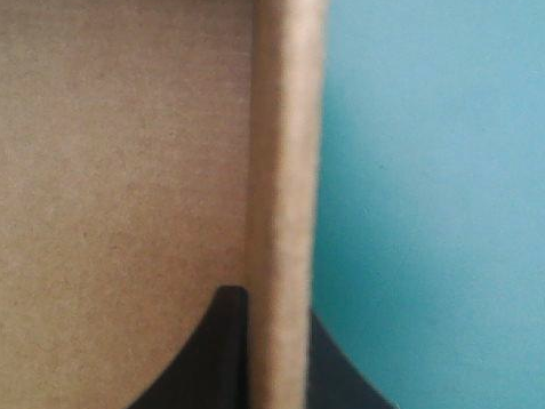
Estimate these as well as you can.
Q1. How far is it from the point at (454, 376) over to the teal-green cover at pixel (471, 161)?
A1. It comes to 7.9 centimeters.

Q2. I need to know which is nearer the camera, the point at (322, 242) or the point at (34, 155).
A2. Should be the point at (34, 155).

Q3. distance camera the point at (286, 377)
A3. Maybe 6.7 centimeters.

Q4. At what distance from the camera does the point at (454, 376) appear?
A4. Roughly 21.3 centimeters from the viewpoint.

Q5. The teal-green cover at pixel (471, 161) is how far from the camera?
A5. Around 21.3 centimeters.

